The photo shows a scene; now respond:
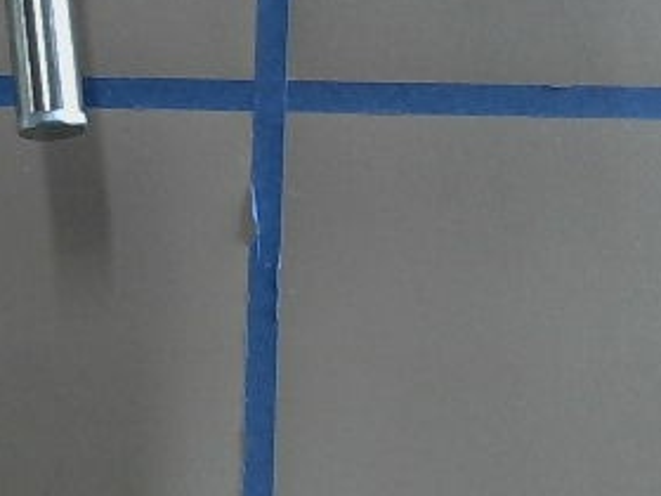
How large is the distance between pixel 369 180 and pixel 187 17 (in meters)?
0.078

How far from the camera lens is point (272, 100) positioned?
34.6 centimetres

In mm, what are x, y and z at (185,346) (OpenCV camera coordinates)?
(-46, 31, 345)

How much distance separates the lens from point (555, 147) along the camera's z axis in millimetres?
351

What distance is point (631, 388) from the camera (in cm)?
35.2

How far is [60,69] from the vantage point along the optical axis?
288mm

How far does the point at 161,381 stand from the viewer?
1.130ft

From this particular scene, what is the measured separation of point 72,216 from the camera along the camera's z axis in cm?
34.3

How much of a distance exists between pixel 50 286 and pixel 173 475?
0.235ft

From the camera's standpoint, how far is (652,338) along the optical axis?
0.352 meters

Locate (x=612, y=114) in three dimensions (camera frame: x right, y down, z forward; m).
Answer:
(0.088, -0.042, 0.352)

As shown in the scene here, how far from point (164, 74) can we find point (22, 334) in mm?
95

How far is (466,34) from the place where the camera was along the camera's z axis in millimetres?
349

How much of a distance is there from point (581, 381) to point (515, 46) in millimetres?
107

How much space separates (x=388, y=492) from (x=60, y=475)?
0.341 feet

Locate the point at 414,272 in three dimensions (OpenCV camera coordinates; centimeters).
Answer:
(2.6, 0.8, 34.9)

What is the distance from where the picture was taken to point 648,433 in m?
0.352

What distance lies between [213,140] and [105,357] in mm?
77
